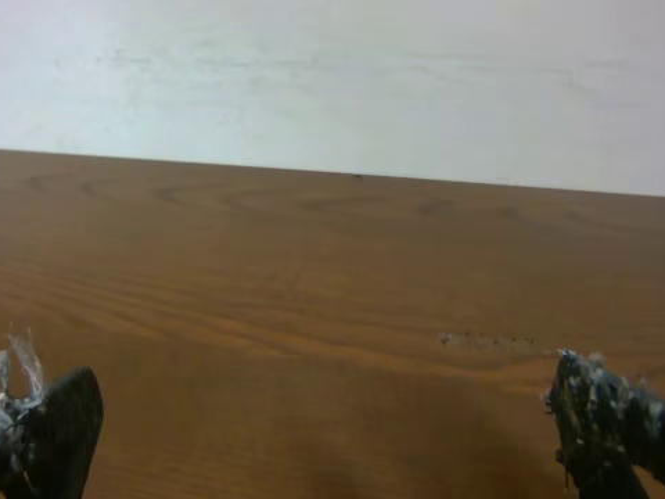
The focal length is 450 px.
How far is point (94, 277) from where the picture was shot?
1.349 feet

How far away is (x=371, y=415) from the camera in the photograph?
0.955 ft

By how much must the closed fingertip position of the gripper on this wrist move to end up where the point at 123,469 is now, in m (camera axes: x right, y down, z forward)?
(-0.117, 0.093, 0.160)

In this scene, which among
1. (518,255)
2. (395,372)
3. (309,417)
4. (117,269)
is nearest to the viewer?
(309,417)

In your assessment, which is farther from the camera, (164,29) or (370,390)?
(164,29)

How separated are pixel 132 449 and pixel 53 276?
22.6cm

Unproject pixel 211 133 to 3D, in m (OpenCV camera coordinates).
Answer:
(-0.174, -0.166, 0.636)

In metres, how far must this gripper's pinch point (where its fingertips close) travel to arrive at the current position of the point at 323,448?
0.195

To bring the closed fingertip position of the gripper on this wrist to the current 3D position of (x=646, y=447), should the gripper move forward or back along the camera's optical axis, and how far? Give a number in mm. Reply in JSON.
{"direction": "back", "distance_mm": 25}

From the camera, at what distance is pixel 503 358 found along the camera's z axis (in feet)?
1.105

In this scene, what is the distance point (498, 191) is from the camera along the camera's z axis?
0.581m

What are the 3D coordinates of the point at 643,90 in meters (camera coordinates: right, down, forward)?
(0.353, -0.180, 0.519)

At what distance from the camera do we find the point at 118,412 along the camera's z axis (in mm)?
287

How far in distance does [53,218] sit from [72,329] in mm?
219

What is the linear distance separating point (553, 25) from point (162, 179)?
51.1 cm

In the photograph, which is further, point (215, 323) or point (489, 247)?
point (489, 247)

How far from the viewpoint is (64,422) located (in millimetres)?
80

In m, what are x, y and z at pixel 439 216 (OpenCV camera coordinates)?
(0.123, -0.038, 0.524)

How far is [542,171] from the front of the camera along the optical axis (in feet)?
1.914

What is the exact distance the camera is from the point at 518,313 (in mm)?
379

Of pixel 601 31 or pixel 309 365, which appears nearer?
pixel 309 365

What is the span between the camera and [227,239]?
47.4cm

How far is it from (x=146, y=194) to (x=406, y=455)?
0.453m

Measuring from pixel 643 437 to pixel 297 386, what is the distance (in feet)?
0.850

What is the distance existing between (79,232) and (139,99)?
24.6 centimetres

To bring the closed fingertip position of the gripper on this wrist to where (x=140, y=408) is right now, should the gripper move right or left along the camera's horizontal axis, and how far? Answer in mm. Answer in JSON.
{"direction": "left", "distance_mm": 122}

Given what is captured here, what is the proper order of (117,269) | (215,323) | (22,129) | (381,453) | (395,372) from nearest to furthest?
(381,453), (395,372), (215,323), (117,269), (22,129)
